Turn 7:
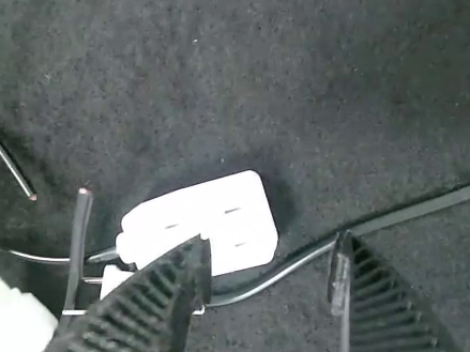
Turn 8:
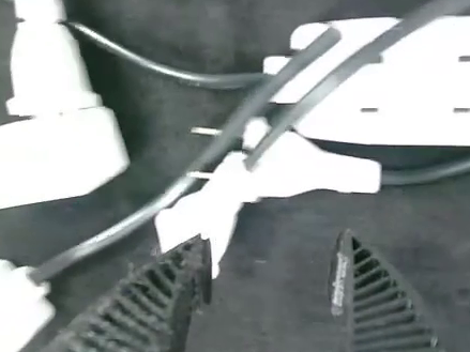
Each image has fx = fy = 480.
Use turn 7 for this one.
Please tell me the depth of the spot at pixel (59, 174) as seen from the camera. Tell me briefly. The camera is 19 cm from the spot at pixel (59, 174).
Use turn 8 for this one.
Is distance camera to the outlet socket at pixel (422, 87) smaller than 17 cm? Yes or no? yes
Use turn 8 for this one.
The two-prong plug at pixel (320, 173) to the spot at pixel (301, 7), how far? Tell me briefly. Just about 5 cm.
